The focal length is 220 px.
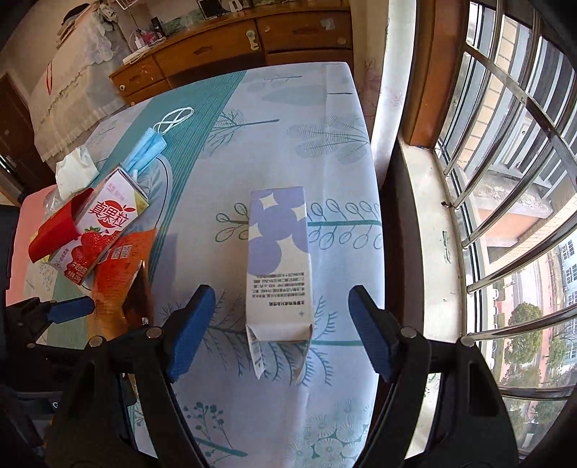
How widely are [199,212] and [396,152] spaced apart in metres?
0.74

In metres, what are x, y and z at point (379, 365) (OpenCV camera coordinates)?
(0.038, 0.055, 0.069)

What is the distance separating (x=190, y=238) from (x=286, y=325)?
0.393 feet

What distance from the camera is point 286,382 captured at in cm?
11.9

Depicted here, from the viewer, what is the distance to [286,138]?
219 millimetres

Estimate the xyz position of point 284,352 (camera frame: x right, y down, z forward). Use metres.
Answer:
(0.001, 0.083, 0.129)

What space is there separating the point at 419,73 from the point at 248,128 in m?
0.54

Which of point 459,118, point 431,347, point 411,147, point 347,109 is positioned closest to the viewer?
point 431,347

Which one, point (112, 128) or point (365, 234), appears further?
point (112, 128)

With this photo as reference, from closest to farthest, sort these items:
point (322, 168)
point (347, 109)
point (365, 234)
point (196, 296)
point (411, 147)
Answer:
point (196, 296), point (365, 234), point (322, 168), point (347, 109), point (411, 147)

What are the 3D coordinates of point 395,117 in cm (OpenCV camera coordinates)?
(32.6, -31.5, 52.2)

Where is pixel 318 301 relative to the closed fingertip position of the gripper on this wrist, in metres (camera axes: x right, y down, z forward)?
(0.023, 0.014, 0.012)

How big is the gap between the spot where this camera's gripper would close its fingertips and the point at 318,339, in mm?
43

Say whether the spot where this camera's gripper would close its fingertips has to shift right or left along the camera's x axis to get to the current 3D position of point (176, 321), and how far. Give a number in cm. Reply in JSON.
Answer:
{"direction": "left", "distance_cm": 4.6}

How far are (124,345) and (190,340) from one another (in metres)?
0.03

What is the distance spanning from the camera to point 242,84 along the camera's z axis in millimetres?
305

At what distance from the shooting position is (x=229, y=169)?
21.1 centimetres

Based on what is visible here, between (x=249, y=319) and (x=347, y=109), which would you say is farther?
(x=347, y=109)

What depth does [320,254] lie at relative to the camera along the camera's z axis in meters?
0.16

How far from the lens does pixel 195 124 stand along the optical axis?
268mm

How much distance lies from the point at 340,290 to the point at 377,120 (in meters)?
0.55

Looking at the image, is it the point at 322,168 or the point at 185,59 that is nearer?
the point at 322,168

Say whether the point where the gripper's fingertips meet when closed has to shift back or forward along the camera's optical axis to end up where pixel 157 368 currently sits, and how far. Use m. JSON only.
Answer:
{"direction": "back", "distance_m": 0.076}

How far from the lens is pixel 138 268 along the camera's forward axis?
0.500 ft

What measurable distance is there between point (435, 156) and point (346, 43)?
521 millimetres

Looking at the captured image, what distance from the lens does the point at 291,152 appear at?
0.21 metres

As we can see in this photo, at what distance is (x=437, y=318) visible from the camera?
39.7cm
